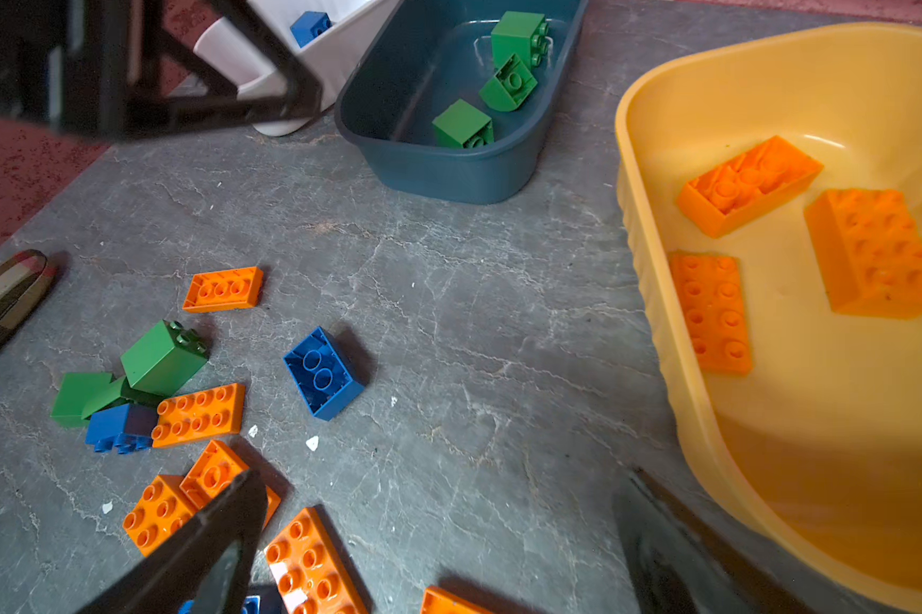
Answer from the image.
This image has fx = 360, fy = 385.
Prompt: Nudge the orange plastic brick located at (x=765, y=176) a little leftward in the picture: are the blue brick located at (x=318, y=367) and the orange plastic brick located at (x=765, y=176) then further apart or closer together?
Response: Closer together.

Prompt: Reading the scene left to right like a line of text, which comes first, the blue brick located at (x=318, y=367) or the orange plastic brick located at (x=765, y=176)?
Response: The blue brick.

Prompt: If the shallow yellow plastic tub located at (x=819, y=442) were pushed sideways toward the image's middle, would it go right or left?
Response: Left.

